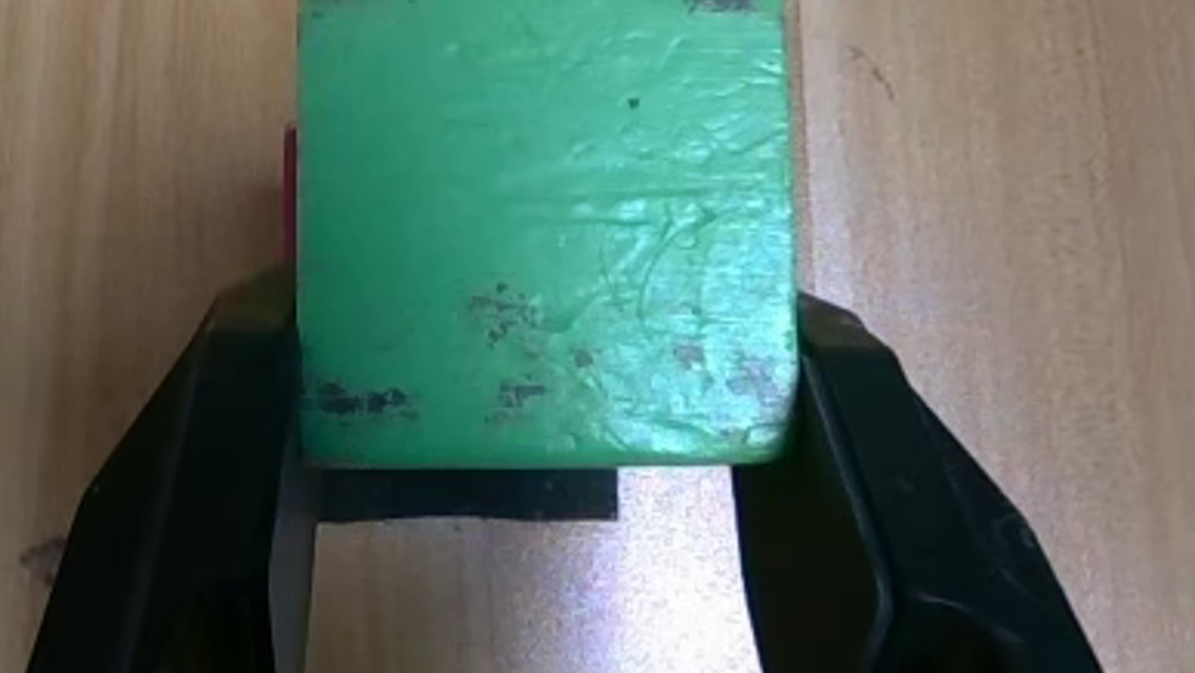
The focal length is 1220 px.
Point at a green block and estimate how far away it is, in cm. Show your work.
Position in the image: (551, 177)
Edges: (299, 225), (790, 219)
Span in the image = √((790 - 299)² + (225 - 219)²) = 491 px
True span ≈ 3.7 cm
Distance = focal length × true span / span in the image = 1220 × 3.7 / 491 = 9.2 cm
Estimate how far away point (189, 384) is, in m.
0.089
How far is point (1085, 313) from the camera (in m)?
0.190
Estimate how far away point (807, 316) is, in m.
0.101
